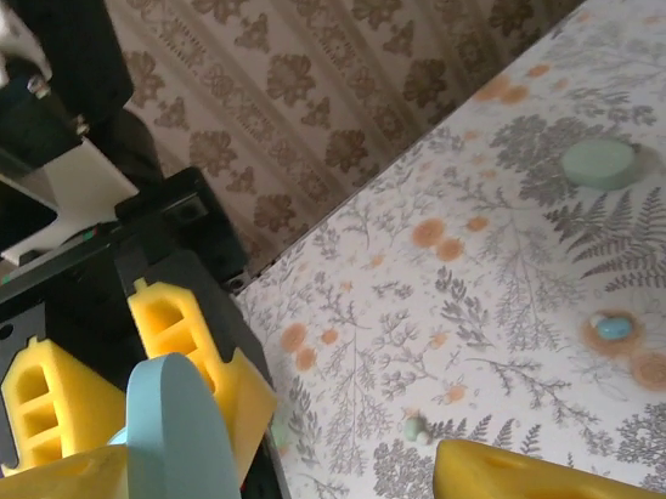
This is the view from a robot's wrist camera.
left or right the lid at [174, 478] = left
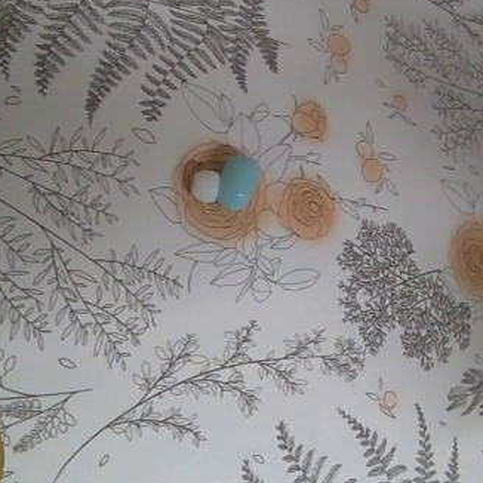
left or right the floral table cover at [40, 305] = left
